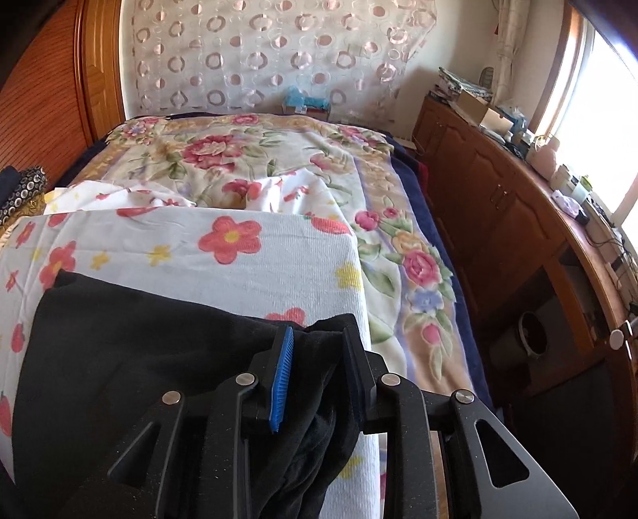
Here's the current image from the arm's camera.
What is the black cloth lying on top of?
The black cloth is on a white blanket with flowers and strawberries printed on it.
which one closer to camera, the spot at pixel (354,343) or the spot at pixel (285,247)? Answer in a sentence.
For the spot at pixel (354,343) versus the spot at pixel (285,247), closer to the camera is the spot at pixel (354,343).
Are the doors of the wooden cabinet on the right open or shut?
The wooden cabinet's doors are shut.
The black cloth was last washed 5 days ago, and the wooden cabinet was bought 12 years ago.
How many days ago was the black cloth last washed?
5 days ago
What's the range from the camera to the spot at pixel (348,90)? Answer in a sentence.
Along the camera's viewing axis, the spot at pixel (348,90) is 136.6 cm out.
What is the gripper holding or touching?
A black cloth
